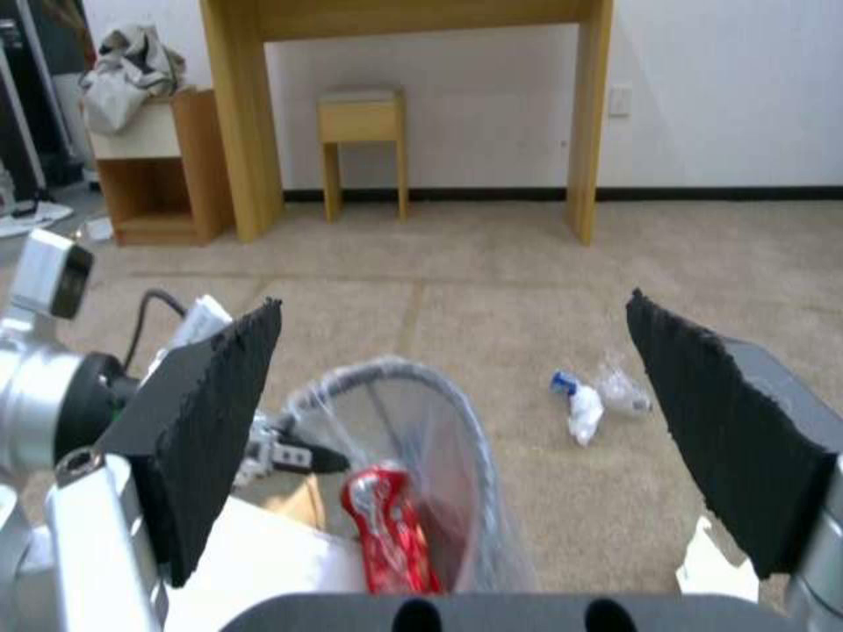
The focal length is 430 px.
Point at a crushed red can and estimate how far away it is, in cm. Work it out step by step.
Position in the image: (376, 494)
Edges: (361, 541), (419, 525)
Size in pixels = √((419 − 361)² + (541 − 525)²) = 60 px
Actual size ≈ 4.3 cm
Depth = focal length × actual size ÷ size in pixels = 430 × 4.3 ÷ 60 = 30.8 cm
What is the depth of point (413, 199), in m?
2.106
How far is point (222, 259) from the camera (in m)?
1.637
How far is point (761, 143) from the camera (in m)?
1.807
